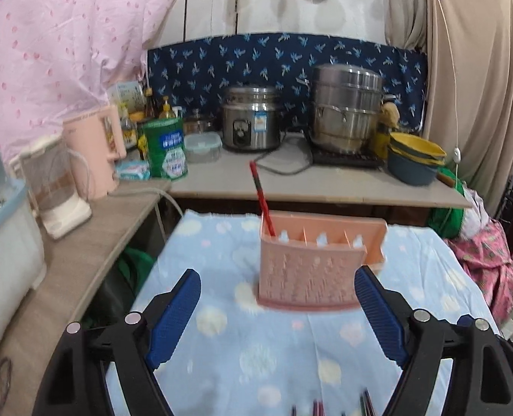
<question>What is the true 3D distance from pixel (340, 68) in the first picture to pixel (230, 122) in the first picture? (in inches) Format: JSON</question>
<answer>{"value_in": 17.7}</answer>
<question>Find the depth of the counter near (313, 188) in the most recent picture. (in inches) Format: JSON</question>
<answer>{"value_in": 26.0}</answer>
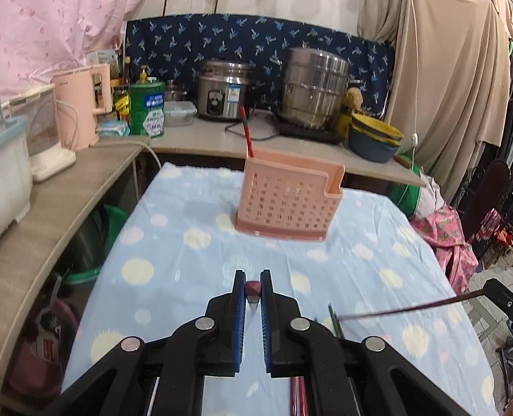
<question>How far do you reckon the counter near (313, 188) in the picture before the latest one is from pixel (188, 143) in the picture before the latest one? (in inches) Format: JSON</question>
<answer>{"value_in": 19.0}</answer>
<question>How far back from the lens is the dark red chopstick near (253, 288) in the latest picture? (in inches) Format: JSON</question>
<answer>{"value_in": 4.7}</answer>
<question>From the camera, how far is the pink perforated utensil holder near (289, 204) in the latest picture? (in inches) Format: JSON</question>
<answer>{"value_in": 16.4}</answer>
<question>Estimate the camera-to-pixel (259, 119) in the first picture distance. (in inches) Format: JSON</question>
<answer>{"value_in": 32.1}</answer>
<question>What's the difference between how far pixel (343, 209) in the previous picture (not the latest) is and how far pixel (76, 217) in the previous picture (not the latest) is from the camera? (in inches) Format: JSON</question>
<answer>{"value_in": 11.6}</answer>
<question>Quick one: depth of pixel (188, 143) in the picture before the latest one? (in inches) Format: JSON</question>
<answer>{"value_in": 32.3}</answer>
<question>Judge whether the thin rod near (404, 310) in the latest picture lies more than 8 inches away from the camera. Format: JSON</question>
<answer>{"value": true}</answer>
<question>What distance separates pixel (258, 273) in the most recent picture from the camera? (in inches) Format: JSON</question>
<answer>{"value_in": 14.6}</answer>
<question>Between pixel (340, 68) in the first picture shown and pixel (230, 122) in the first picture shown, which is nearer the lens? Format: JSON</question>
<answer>{"value": "pixel (340, 68) in the first picture shown"}</answer>
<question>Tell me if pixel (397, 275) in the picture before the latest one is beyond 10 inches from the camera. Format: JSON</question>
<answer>{"value": true}</answer>
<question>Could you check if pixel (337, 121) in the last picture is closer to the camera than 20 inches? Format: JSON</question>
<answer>{"value": false}</answer>
